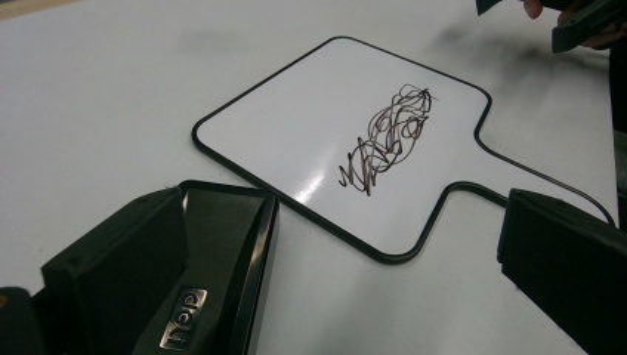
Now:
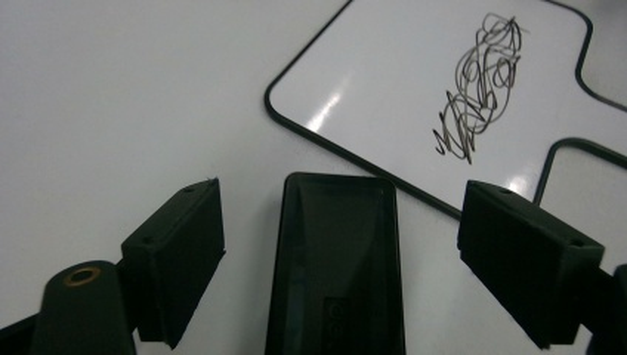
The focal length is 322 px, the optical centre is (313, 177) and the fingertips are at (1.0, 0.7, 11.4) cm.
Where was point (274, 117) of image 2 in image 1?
[198, 146]
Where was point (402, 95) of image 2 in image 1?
[317, 137]
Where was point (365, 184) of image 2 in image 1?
[249, 193]
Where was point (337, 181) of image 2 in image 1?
[224, 189]
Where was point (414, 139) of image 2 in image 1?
[320, 172]
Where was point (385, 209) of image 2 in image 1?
[261, 214]
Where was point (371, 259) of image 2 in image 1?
[239, 253]
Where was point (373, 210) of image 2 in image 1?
[251, 213]
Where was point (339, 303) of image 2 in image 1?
[195, 292]
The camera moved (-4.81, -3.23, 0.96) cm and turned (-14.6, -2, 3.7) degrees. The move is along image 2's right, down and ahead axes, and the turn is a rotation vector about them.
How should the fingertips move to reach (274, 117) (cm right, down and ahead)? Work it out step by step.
Match in image 1: (198, 146)
Lens distortion: small
With the camera's turn undone = (198, 146) rotated by (14.6, 2, -3.7) degrees = (200, 68)
Disparity in x = 200 − 274 = -74 px
Pixels from centre = 200 − 313 = -113 px
Depth = (focal length × move right − pixels from centre × move ahead) ÷ disparity = (322 × (-4.81) − (-113) × 0.96) ÷ (-74) = (-1548.82 − (-108.48)) ÷ (-74) = -1440.34 ÷ (-74) = 19.5 cm
Right of the camera = (x − centre x) × depth ÷ focal length = (274 − 313) × 19.5 ÷ 322 = -2.4 cm
Down from the camera = (y − centre y) × depth ÷ focal length = (117 − 177) × 19.5 ÷ 322 = -3.6 cm
From the fingertips = (right, down, depth) − fingertips = (-2.4, -3.6, 19.5) − (1.0, 0.7, 11.4) = (-3.4, -4.3, 8.1) cm
Between the fingers? no
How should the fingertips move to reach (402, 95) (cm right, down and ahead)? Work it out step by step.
Match in image 1: (317, 137)
Lens distortion: small
With the camera's turn undone = (317, 137) rotated by (14.6, 2, -3.7) degrees = (323, 48)
Disparity in x = 323 − 402 = -79 px
Pixels from centre = 323 − 313 = 10 px
Depth = (focal length × move right − pixels from centre × move ahead) ÷ disparity = (322 × (-4.81) − 10 × 0.96) ÷ (-79) = (-1548.82 − 9.6) ÷ (-79) = -1558.42 ÷ (-79) = 19.7 cm
Right of the camera = (x − centre x) × depth ÷ focal length = (402 − 313) × 19.7 ÷ 322 = 5.4 cm
Down from the camera = (y − centre y) × depth ÷ focal length = (95 − 177) × 19.7 ÷ 322 = -5.0 cm
From the fingertips = (right, down, depth) − fingertips = (5.4, -5.0, 19.7) − (1.0, 0.7, 11.4) = (4.4, -5.7, 8.3) cm
Between the fingers? no
